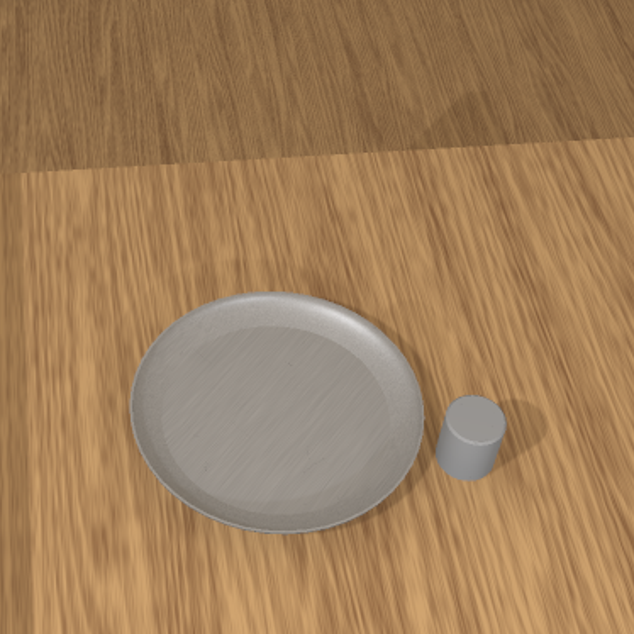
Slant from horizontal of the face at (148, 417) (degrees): 26
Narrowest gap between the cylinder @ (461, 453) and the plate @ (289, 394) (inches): 0.3
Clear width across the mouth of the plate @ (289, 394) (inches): 5.9
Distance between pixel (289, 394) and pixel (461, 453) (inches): 3.9
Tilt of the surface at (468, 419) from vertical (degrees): 90
